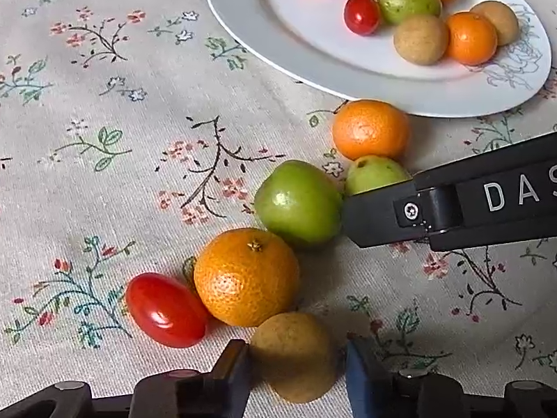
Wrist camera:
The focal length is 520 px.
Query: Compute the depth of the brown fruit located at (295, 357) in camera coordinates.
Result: It's 152 mm away.
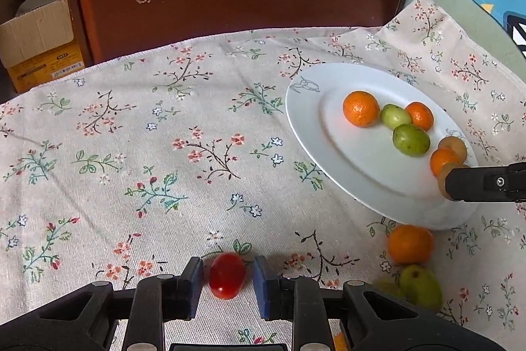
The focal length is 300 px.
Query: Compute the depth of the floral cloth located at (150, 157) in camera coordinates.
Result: It's 215 mm away.
